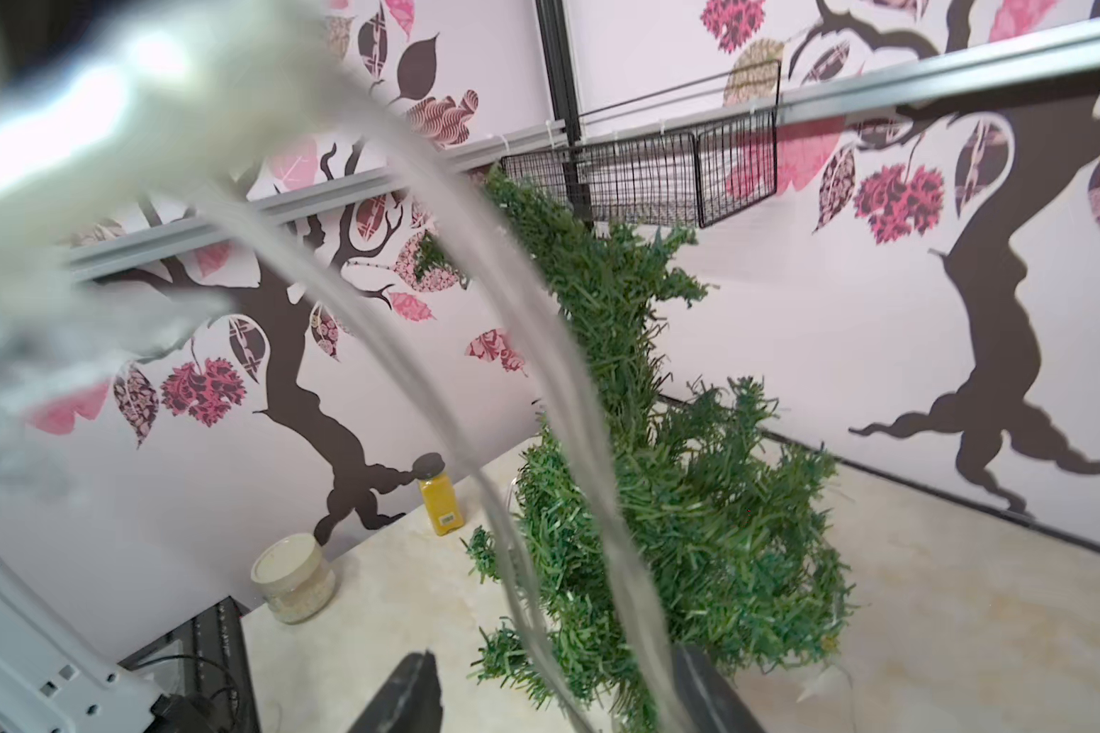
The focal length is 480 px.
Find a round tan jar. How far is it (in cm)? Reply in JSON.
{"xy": [293, 578], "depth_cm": 58.5}
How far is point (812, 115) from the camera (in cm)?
52.7
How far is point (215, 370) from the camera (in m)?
0.607
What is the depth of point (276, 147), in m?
0.095
